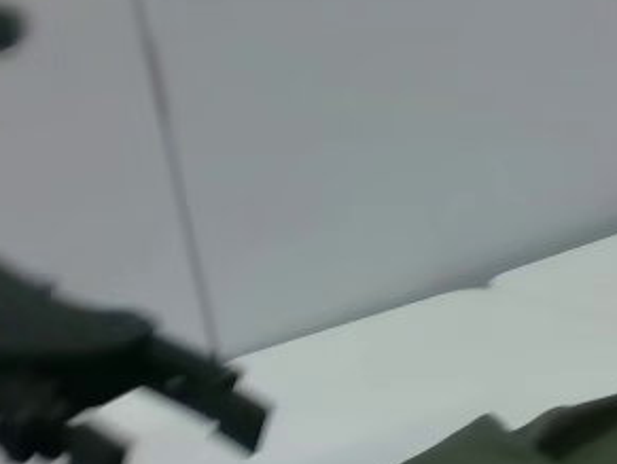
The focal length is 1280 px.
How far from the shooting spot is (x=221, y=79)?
893 mm

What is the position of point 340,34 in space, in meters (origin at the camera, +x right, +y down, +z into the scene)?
(0.023, -0.140, 0.923)

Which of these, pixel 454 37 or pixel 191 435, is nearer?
pixel 191 435

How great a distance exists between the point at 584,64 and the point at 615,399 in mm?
429

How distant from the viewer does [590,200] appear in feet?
3.37

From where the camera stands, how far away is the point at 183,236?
2.941 feet

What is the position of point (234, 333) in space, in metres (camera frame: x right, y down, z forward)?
(-0.053, 0.073, 0.919)

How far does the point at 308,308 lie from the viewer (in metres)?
0.94

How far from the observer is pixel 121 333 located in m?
0.56

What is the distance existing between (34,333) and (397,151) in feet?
1.55

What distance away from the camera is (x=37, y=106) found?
0.85 m

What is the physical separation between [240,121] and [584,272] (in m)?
0.27

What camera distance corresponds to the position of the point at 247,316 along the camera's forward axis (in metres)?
0.92

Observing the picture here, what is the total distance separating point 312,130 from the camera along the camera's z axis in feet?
3.03

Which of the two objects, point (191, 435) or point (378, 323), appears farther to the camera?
point (378, 323)

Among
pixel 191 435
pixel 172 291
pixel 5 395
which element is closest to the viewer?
pixel 5 395

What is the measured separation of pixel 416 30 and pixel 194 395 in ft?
1.49

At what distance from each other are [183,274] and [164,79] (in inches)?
5.30

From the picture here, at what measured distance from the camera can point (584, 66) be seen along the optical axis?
3.307ft

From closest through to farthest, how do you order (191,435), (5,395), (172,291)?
(5,395)
(191,435)
(172,291)

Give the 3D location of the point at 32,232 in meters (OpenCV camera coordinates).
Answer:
(-0.182, 0.000, 0.857)

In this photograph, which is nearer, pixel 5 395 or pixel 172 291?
pixel 5 395

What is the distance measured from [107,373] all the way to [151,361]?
0.076ft
